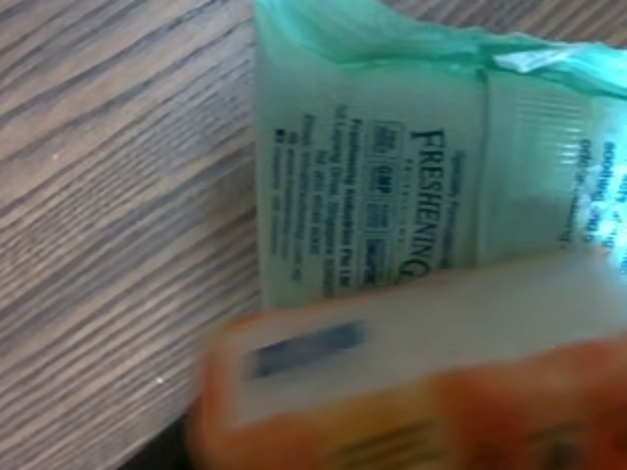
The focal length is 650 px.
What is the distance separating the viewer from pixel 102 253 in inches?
7.81

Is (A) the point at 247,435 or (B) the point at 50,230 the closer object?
(A) the point at 247,435

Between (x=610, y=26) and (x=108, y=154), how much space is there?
0.484ft

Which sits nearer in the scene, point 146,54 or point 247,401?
point 247,401

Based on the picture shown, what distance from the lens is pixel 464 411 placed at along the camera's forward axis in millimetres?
65

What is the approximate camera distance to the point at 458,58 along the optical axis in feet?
0.25

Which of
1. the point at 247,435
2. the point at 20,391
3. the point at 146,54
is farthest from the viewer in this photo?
the point at 20,391

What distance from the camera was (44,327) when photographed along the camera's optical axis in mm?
205

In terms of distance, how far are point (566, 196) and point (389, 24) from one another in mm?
31

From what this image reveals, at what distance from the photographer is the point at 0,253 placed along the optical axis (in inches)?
7.84

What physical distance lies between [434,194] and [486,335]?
0.02 m

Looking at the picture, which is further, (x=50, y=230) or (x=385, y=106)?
(x=50, y=230)

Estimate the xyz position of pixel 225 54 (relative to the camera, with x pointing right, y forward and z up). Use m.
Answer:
(-0.023, 0.182, 0.049)

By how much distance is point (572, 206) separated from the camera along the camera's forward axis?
7.7cm

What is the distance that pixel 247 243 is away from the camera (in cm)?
19.6

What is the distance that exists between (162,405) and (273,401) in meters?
0.15

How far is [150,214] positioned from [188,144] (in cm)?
2.3

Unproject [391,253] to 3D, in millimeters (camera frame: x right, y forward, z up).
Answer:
(10, 83, -2)

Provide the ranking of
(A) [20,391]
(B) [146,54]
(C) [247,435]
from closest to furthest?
(C) [247,435]
(B) [146,54]
(A) [20,391]

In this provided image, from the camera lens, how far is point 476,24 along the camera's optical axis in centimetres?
17.6

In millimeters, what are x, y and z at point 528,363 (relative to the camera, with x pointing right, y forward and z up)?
(22, 65, -13)

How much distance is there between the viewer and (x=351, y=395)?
67 mm
